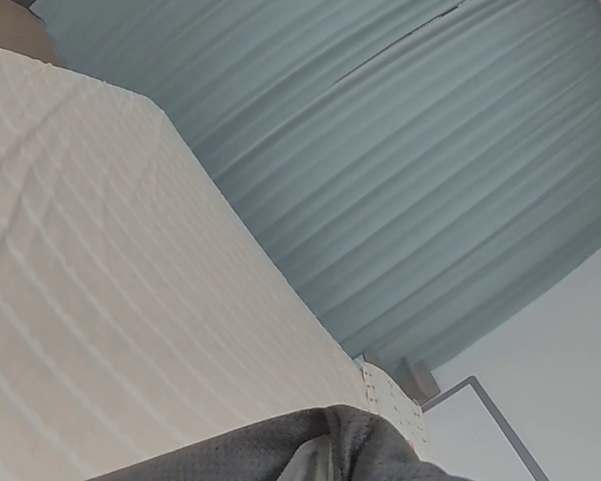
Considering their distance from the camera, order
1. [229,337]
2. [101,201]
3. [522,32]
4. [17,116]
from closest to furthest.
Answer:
[17,116]
[101,201]
[229,337]
[522,32]

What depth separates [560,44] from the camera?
1677 mm

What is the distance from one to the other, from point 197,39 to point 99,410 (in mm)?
1938

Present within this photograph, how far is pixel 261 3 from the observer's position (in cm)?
177.8

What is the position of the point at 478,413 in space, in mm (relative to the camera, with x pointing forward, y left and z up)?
(1482, -826, -818)

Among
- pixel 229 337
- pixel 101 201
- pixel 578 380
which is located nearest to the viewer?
pixel 101 201

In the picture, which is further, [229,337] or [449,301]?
[449,301]

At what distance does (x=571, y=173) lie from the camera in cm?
180.6

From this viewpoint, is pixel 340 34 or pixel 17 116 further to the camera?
pixel 340 34

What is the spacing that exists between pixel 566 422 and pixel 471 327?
910mm

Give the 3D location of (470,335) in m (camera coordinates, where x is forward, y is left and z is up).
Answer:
(2.022, -1.023, -0.577)

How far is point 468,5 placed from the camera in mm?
1694

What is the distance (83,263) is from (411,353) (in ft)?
6.28

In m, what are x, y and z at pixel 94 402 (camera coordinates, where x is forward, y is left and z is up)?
(0.430, 0.278, -0.210)

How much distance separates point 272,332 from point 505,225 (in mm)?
1522

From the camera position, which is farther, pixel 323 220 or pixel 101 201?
pixel 323 220

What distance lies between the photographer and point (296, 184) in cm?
193.1

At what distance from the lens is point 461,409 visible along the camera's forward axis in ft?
5.18

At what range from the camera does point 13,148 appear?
1.835 feet

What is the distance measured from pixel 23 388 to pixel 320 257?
5.562ft

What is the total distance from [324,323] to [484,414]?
98.7cm

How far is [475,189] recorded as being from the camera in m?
1.87

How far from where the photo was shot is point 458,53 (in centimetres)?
174.9
